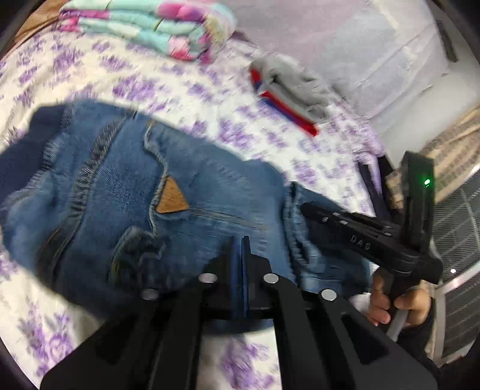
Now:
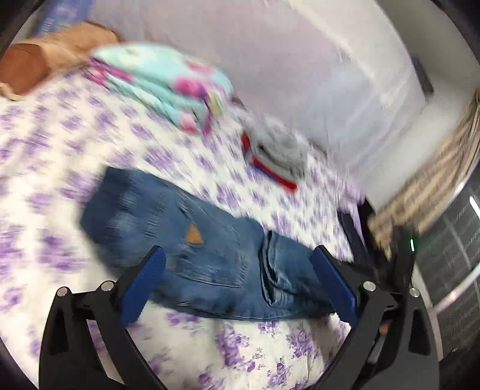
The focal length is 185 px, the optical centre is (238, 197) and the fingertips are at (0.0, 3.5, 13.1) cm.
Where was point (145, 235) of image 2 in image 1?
[71, 211]
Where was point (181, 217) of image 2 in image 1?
[149, 166]
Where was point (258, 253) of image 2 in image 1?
[280, 218]
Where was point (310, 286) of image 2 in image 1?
[345, 261]
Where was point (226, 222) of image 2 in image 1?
[231, 167]
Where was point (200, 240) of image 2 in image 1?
[184, 203]
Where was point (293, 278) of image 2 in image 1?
[329, 254]
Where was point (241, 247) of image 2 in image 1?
[257, 209]
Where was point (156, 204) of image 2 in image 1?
[98, 148]
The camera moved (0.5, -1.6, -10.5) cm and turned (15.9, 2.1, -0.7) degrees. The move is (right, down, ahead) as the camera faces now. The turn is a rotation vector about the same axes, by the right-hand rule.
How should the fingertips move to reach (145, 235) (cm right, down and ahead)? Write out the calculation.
In image 1: (71, 211)
Lens distortion: too large to triangulate
Estimated depth ≈ 15.9 cm
Right of the camera ≈ -8.9 cm
Down from the camera ≈ 3.7 cm
From the fingertips = (right, down, depth) − fingertips = (-8.9, 3.7, 15.9) − (0.0, 3.5, 13.1) = (-8.9, 0.2, 2.8) cm
Between the fingers? no
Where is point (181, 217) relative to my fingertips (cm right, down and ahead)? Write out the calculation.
In image 1: (149, 166)
Lens distortion: too large to triangulate
Estimated depth ≈ 20.0 cm
Right of the camera ≈ -6.3 cm
Down from the camera ≈ 2.3 cm
From the fingertips = (right, down, depth) − fingertips = (-6.3, 2.3, 20.0) − (0.0, 3.5, 13.1) = (-6.3, -1.2, 6.9) cm
Between the fingers? no
